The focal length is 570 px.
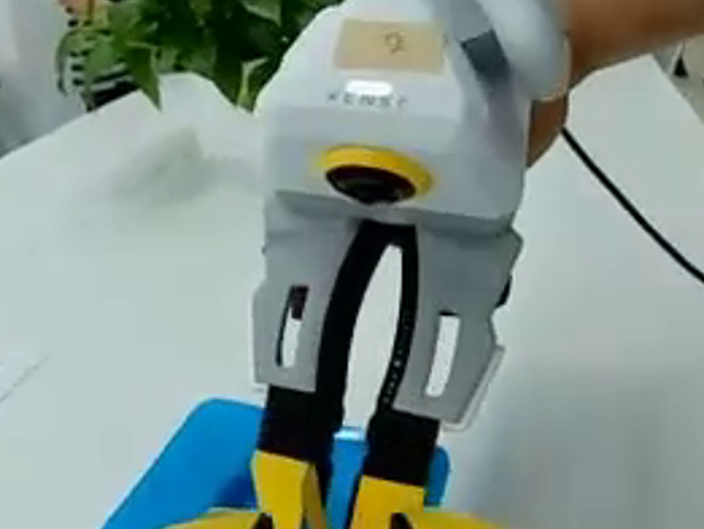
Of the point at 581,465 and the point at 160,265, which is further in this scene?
the point at 160,265

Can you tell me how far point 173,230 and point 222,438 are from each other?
34.1 cm

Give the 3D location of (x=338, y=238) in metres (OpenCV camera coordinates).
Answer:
(-0.004, -0.008, 0.186)

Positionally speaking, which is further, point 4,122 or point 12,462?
point 4,122

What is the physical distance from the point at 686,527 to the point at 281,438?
0.203 meters

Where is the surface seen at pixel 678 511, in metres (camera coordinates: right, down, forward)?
(0.162, 0.122, 0.229)

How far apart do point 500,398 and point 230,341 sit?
18.8 centimetres

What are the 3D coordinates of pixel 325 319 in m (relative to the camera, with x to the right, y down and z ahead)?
(-0.009, 0.018, 0.183)

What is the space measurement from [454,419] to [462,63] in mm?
104

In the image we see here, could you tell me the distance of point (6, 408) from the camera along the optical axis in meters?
0.339

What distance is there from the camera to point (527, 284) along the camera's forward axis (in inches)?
16.33

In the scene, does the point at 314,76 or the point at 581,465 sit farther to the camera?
the point at 581,465

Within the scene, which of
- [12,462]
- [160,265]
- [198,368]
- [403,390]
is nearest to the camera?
[403,390]

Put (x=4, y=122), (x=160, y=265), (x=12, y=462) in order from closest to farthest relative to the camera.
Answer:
(x=12, y=462) < (x=160, y=265) < (x=4, y=122)

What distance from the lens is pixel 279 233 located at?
18.9 cm

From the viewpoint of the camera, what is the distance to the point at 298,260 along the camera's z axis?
18.7 centimetres

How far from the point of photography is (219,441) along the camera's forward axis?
0.862 ft

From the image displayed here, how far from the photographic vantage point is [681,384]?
0.301 meters

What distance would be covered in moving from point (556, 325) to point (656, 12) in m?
0.227

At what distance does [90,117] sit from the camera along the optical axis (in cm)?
110.9

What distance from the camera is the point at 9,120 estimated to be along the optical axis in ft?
8.499

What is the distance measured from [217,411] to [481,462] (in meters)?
0.137

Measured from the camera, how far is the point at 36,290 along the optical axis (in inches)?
18.85
